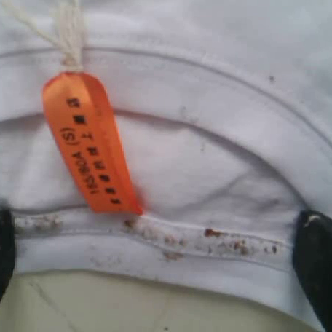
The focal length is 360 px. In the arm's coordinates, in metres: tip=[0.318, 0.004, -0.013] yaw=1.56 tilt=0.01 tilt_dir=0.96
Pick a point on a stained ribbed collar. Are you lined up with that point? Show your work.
Stained ribbed collar: at (161, 238)
Where the gripper would land: (157, 232)
Gap right in the picture ≈ 0.001 m
Gap up in the picture ≈ -0.002 m
Picture right, in the arm's axes = (cos(yaw), sin(yaw)) = (cos(1.56), sin(1.56)) = (0.011, 1.000)
Picture up, in the arm's axes = (-sin(yaw), cos(yaw)) = (-1.000, 0.011)
Move = gap right × picture right + gap up × picture up = 0.001 × (0.011, 1.000) + (-0.002) × (-1.000, 0.011) = (0.002, 0.001) m
Goal = tip + move = (0.318, 0.004) + (0.002, 0.001) = (0.320, 0.005) m
Distance to move = √(0.002² + 0.001²) = 0.002 m
Lined up (within 0.02 m)? 0.002 < 0.02, so yes
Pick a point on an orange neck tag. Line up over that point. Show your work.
Orange neck tag: at (92, 142)
Where the gripper would land: (157, 232)
Gap right in the picture ≈ -0.018 m
Gap up in the picture ≈ 0.037 m
Picture right, in the arm's axes = (cos(yaw), sin(yaw)) = (cos(1.56), sin(1.56)) = (0.011, 1.000)
Picture up, in the arm's axes = (-sin(yaw), cos(yaw)) = (-1.000, 0.011)
Move = gap right × picture right + gap up × picture up = -0.018 × (0.011, 1.000) + 0.037 × (-1.000, 0.011) = (-0.037, -0.018) m
Goal = tip + move = (0.318, 0.004) + (-0.037, -0.018) = (0.281, -0.014) m
Distance to move = √((-0.037)² + (-0.018)²) = 0.041 m
Lined up before moving (within 0.02 m)? 0.041 ≥ 0.02, so no
